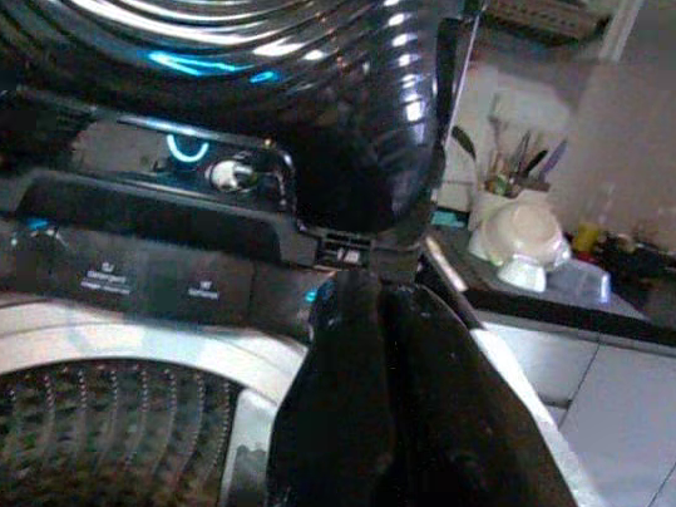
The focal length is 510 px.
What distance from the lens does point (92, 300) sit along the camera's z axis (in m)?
0.400

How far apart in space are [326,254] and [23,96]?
237 mm

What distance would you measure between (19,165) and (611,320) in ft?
3.263

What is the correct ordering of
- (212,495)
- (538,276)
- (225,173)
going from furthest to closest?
(538,276) → (212,495) → (225,173)

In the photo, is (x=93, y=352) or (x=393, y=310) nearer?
(x=393, y=310)

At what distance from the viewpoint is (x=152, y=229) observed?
1.242 feet

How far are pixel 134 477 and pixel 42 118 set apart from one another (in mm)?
393

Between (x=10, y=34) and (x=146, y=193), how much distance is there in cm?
13.4

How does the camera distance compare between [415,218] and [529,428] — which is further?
[415,218]

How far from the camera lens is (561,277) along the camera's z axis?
3.763ft

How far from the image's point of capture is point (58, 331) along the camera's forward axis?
1.279 ft

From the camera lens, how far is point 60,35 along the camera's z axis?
346 mm

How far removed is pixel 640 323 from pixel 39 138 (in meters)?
1.042

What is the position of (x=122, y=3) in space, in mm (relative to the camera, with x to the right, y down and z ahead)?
(-149, -173, 353)

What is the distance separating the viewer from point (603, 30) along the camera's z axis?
1.054 m

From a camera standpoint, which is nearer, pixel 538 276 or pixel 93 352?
pixel 93 352

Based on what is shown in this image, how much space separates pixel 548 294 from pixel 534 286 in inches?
1.44

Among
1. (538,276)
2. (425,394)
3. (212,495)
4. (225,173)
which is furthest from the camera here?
(538,276)

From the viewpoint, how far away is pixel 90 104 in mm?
356

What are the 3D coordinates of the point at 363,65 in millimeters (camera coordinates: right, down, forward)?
(19, -141, 384)

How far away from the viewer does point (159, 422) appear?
1.620 ft

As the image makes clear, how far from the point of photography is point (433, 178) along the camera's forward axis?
0.429 meters

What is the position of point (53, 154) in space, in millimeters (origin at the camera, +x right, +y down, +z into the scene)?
(-199, -69, 356)
